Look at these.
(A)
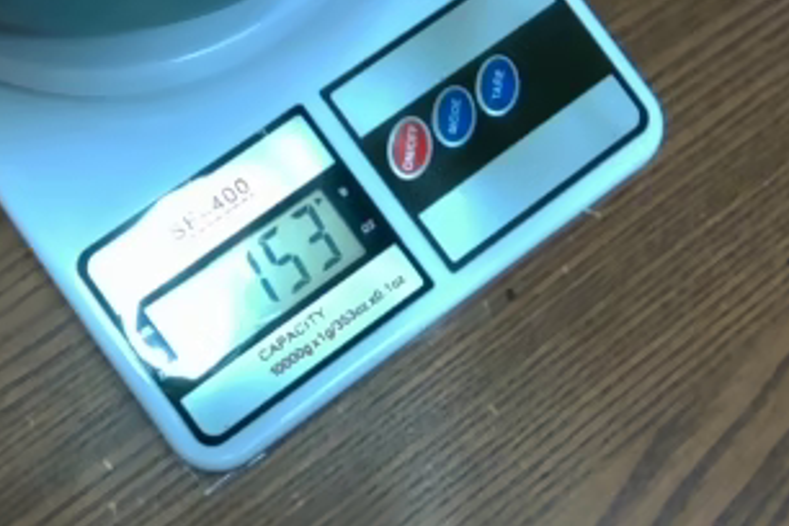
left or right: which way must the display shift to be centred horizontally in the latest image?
right
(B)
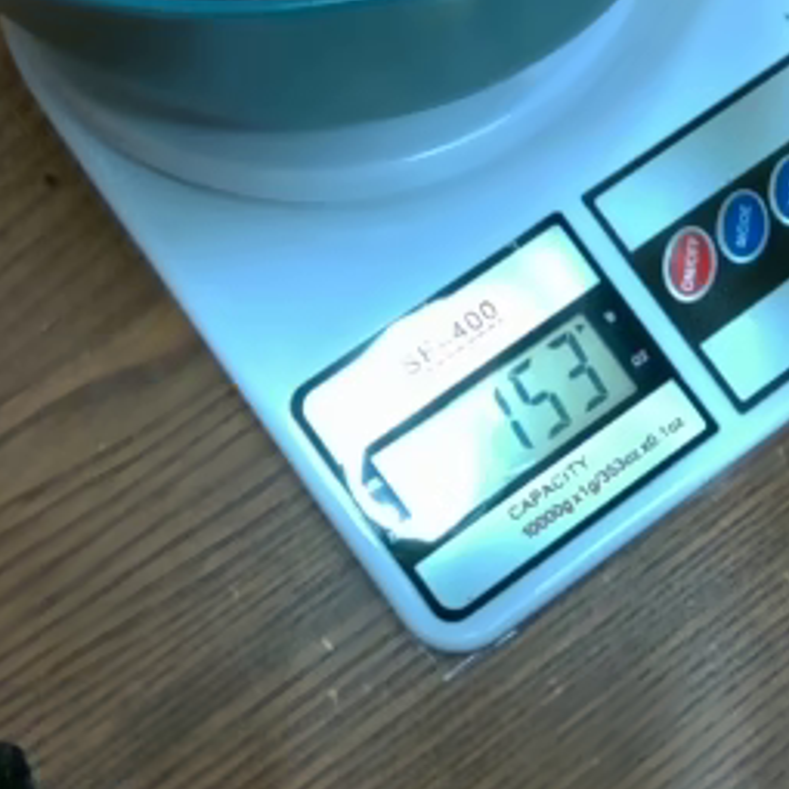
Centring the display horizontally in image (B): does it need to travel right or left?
left
